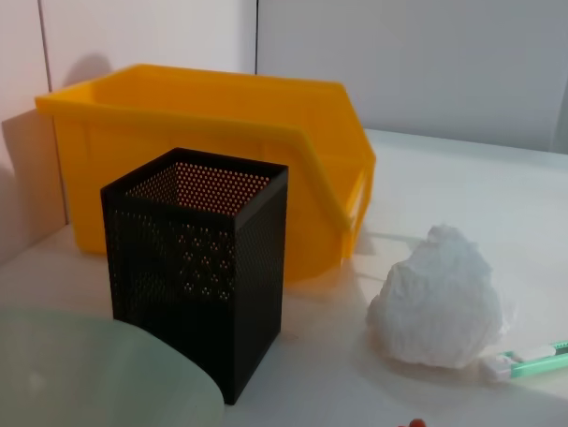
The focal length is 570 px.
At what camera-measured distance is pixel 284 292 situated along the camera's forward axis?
0.399 metres

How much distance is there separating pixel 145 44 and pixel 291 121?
18.1 cm

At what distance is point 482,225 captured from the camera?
20.17 inches

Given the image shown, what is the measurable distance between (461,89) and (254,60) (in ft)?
0.941

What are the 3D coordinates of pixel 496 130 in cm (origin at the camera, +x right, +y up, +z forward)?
(27.9, 10.9, 75.8)

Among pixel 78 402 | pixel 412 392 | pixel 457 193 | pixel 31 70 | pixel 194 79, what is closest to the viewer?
pixel 78 402

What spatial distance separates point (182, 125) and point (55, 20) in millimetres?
164

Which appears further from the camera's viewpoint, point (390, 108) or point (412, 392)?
point (390, 108)

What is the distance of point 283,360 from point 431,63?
1.763ft

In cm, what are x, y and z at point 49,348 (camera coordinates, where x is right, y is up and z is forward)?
(-11.2, -6.4, 27.3)

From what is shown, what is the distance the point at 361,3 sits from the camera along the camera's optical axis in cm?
74.7

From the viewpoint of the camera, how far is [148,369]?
0.842 feet

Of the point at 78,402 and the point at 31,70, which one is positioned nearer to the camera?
the point at 78,402

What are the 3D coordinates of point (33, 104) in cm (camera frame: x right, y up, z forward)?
(-18.8, 8.2, 43.0)

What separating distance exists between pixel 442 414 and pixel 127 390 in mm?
160

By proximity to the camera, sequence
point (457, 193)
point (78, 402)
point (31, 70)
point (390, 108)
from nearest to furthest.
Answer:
point (78, 402), point (31, 70), point (457, 193), point (390, 108)

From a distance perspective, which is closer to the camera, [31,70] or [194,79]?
[31,70]

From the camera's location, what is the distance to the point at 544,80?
721 mm

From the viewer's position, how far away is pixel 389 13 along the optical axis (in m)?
0.742

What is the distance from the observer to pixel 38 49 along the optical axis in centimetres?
42.6

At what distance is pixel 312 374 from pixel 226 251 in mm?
104

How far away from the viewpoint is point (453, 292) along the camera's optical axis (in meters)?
0.314

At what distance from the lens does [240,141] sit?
352 millimetres
